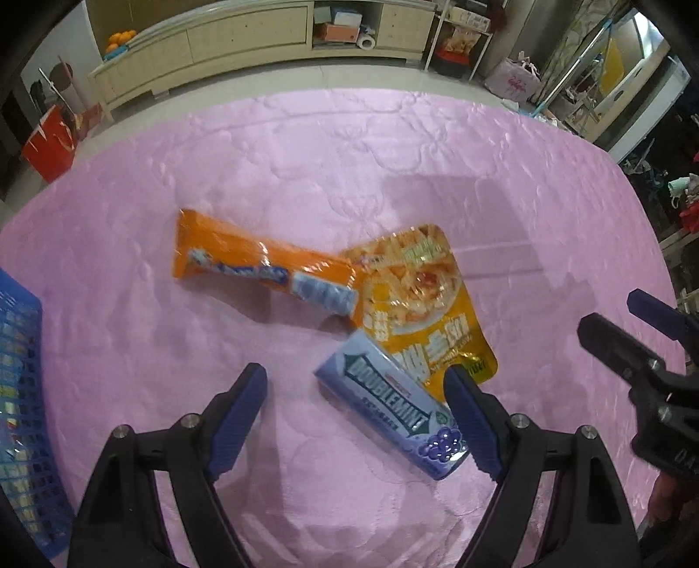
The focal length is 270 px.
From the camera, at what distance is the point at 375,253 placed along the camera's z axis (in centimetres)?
13.0

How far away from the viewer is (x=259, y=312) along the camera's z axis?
119 millimetres

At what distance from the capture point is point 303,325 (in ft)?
0.390

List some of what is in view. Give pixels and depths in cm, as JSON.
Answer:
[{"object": "light-blue rectangular Doublemint gum pack", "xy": [388, 403], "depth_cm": 10.5}, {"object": "pink quilted bed cover", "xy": [393, 166], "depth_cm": 14.7}, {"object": "yellow foil snack pouch", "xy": [419, 297], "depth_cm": 12.4}, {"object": "long orange wrapped snack bar", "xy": [258, 266], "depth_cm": 11.0}]

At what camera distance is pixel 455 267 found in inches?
5.18

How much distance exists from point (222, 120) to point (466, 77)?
1503 millimetres

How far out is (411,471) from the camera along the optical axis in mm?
103

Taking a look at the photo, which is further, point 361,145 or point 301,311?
point 361,145

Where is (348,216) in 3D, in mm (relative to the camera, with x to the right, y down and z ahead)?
(-2, -41, 136)

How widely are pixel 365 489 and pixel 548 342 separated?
12.8 cm

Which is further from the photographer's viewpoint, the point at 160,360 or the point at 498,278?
the point at 498,278

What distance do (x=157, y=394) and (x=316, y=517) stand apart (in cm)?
10.0

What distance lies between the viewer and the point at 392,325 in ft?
0.392

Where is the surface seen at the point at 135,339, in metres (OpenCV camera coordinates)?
(-0.119, 0.025, 0.109)

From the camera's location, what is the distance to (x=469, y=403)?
8.3cm

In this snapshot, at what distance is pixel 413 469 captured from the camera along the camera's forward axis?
0.338 ft

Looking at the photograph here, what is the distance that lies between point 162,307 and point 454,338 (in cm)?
14.9

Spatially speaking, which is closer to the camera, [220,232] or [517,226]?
[220,232]
